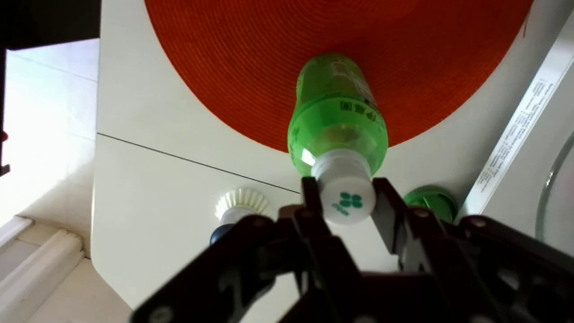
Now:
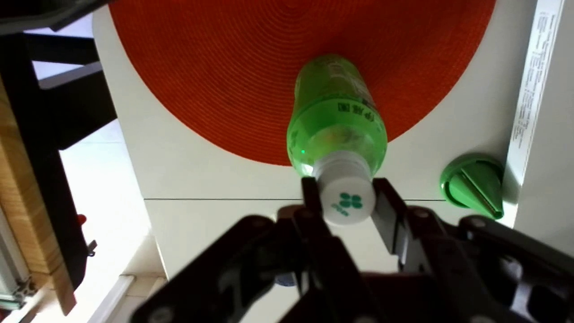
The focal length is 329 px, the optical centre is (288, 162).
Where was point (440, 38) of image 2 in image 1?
[448, 71]
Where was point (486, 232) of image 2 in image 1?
on the gripper
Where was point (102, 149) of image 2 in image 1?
[42, 72]
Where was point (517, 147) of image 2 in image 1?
[479, 191]
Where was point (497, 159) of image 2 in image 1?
[455, 198]
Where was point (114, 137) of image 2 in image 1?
[62, 64]
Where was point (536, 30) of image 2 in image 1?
[530, 92]
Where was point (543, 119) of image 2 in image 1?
[511, 172]
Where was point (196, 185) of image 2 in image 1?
[162, 137]
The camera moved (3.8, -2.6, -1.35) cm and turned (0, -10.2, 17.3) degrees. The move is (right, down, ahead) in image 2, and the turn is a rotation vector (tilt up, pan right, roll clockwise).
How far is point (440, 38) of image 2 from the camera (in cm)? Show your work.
Same point in image 1: (448, 71)
Lens distortion: small
With the camera's turn undone = (448, 71) rotated by (0, 10.2, -17.3) degrees = (487, 4)
Disparity in x = 487 - 440 = 47 px
Pixels from centre = 487 - 288 = 199 px
Depth = (focal length * move right - pixels from centre * move ahead) / disparity = (329 * 3.8 - 199 * (-1.35)) / 47 = (1250.2 - (-268.65)) / 47 = 1518.85 / 47 = 32.3 cm
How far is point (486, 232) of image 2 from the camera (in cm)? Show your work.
Same point in image 1: it moves with the camera, so can't triangulate
Estimated depth ~ 11.3 cm
